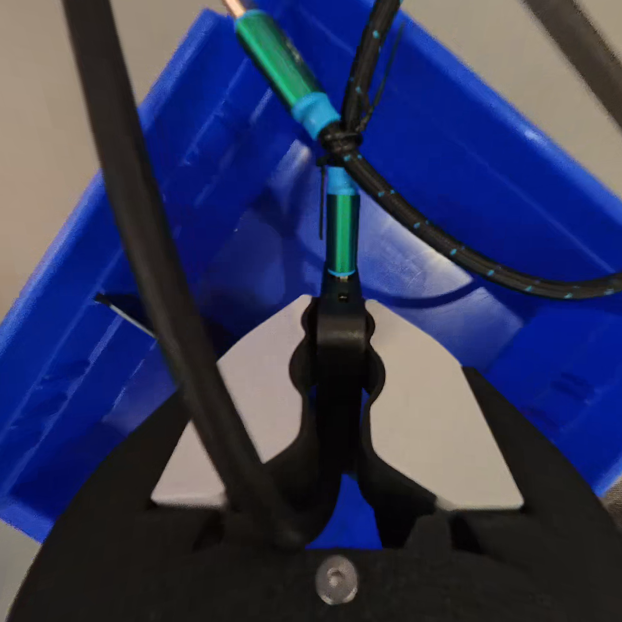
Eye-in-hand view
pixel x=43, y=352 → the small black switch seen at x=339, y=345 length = 13.0 cm.
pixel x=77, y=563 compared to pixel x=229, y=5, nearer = Pixel x=77, y=563.
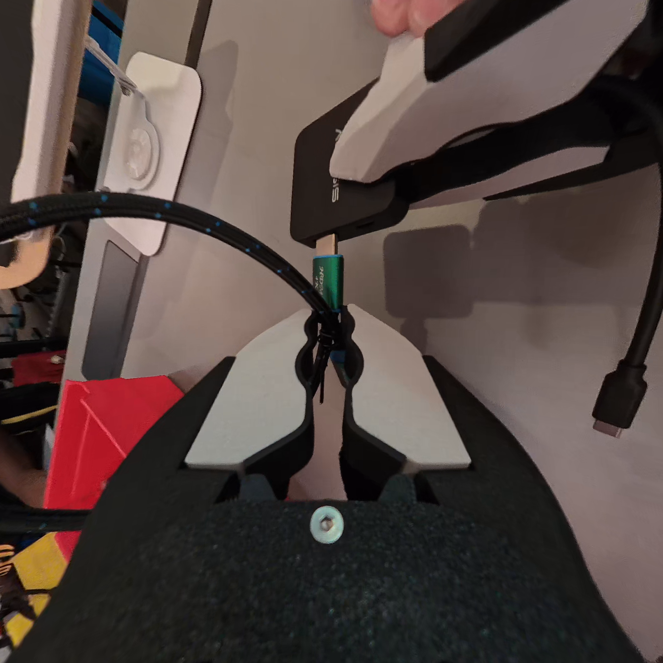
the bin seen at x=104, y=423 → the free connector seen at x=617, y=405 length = 36.4 cm.
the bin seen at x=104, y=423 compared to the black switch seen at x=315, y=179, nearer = The black switch.
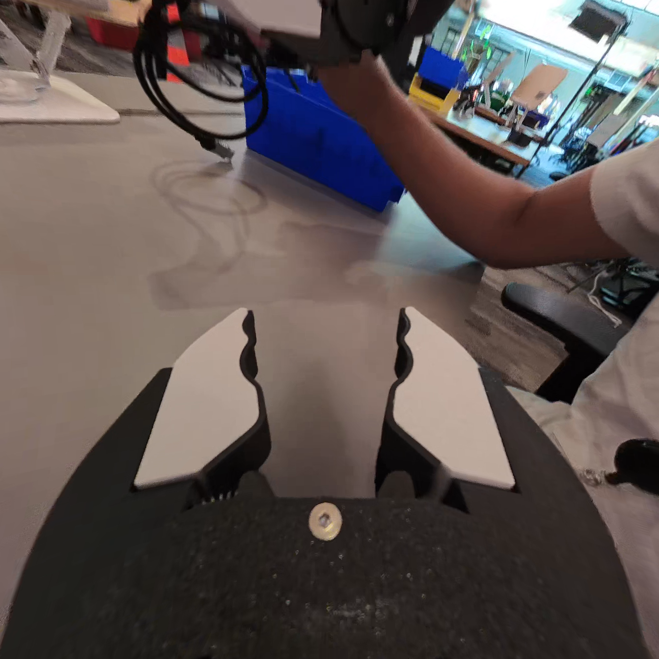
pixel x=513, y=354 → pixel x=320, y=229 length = 149.6 cm.
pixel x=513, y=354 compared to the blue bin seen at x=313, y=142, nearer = The blue bin seen at x=313, y=142.
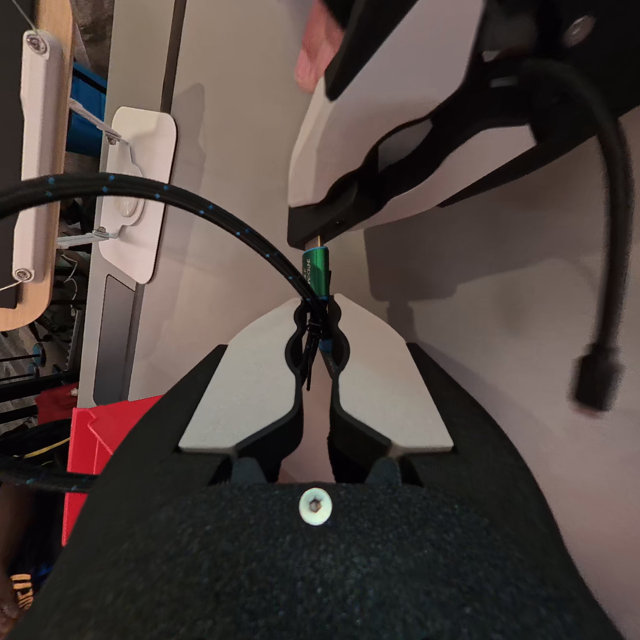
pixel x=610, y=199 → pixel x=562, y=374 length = 11.3 cm.
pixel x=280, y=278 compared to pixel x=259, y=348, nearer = Pixel x=259, y=348.
